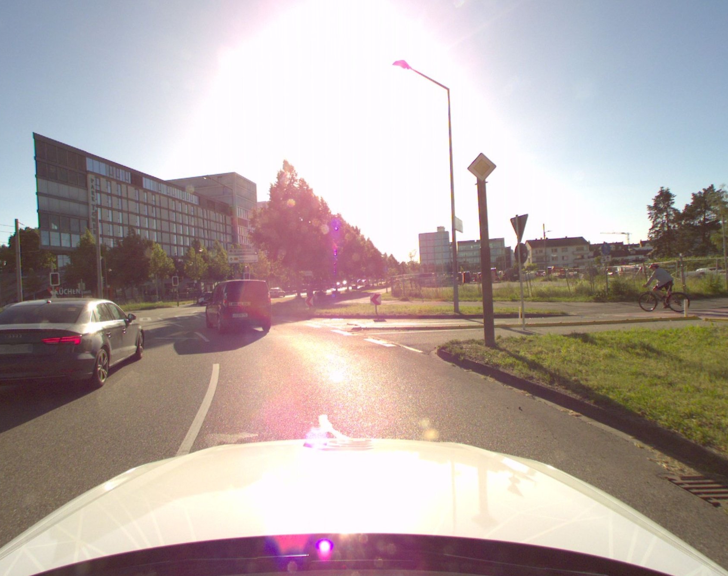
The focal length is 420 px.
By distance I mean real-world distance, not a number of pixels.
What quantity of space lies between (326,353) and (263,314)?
4827mm

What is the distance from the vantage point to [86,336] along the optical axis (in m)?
5.91

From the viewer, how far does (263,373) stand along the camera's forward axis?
7141 mm

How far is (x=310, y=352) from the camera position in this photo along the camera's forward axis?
9185 mm

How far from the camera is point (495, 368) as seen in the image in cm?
680

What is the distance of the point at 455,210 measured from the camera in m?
18.2

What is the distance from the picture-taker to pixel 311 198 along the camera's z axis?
42059 millimetres

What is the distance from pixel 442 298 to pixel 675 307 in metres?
14.9

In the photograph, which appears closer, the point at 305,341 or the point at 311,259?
the point at 305,341

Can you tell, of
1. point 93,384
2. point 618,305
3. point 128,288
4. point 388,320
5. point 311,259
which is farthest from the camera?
point 128,288

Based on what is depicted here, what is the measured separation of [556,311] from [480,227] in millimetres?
10101

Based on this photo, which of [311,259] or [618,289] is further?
[311,259]

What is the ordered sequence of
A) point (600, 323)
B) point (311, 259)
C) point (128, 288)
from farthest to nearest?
point (128, 288) → point (311, 259) → point (600, 323)

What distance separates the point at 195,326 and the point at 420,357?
39.1 feet

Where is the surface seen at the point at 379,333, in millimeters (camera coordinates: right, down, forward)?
(388, 1342, 12701)

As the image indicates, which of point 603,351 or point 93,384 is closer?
point 93,384

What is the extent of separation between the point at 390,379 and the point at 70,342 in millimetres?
4726

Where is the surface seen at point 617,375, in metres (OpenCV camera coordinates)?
(3.29, 1.13, 5.80)

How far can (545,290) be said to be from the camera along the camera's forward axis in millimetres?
24615

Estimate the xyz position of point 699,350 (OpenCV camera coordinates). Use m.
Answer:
(5.36, 0.99, 7.20)

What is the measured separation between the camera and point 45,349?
513 centimetres

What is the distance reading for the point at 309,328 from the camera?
49.2ft

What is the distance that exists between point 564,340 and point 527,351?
47.8 inches
